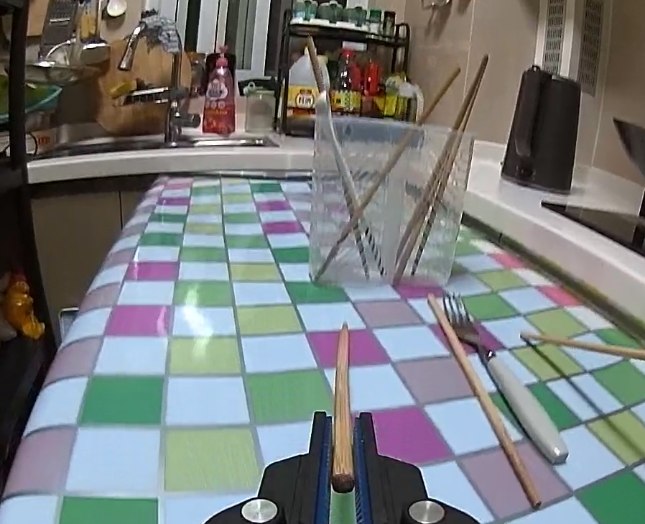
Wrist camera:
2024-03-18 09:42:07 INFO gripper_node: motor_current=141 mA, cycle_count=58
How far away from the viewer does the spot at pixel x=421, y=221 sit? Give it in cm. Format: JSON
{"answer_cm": 41.4}
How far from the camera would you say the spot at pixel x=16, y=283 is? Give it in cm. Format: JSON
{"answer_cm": 81.8}
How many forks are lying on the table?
One fork
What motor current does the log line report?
141 mA
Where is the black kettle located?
The black kettle is on the white countertop.
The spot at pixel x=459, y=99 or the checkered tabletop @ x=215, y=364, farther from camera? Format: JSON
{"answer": "spot at pixel x=459, y=99"}
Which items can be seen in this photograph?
The photograph shows a gripper, chopsticks, a fork, a clear plastic container, a black kettle, a sink with a faucet, and various bottles.
